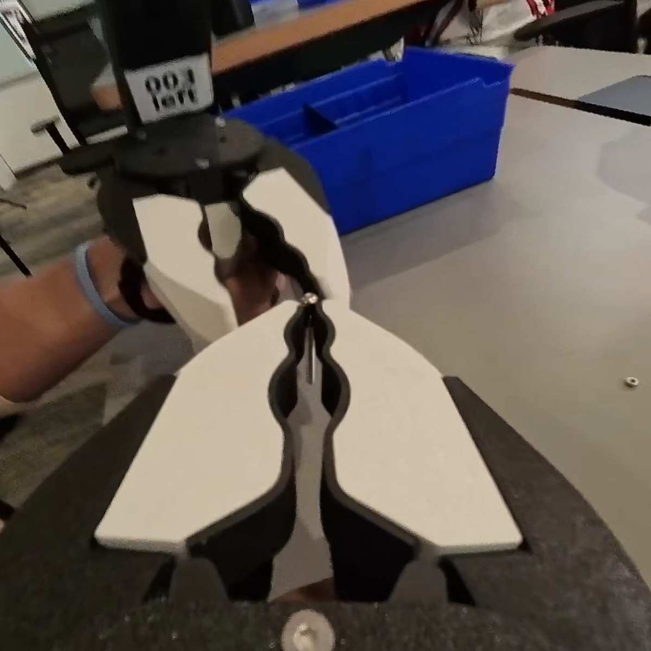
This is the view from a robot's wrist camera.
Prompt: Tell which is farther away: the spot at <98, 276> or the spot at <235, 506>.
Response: The farther one is the spot at <98, 276>.

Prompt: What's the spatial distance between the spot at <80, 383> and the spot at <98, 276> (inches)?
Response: About 58.5 inches, straight-line.

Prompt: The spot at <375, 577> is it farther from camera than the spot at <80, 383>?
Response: nope

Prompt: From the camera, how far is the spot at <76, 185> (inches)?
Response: Maybe 146.7 inches.

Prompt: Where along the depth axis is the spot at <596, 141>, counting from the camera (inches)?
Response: Close to 18.7 inches.

